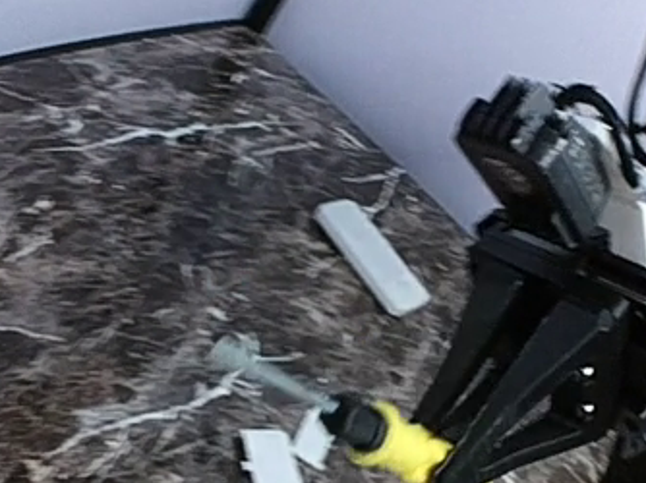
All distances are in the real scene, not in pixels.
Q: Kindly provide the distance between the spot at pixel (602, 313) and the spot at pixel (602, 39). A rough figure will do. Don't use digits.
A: Six hundred thirteen millimetres.
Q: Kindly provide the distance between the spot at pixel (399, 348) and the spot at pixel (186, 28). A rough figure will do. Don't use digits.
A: Four hundred seventy-eight millimetres.
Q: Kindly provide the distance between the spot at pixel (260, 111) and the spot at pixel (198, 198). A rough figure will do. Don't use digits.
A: One hundred ninety-three millimetres.
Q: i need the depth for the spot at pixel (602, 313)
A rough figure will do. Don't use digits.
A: Two hundred fourteen millimetres.
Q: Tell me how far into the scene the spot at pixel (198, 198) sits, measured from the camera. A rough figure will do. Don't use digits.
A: Five hundred ninety-two millimetres.
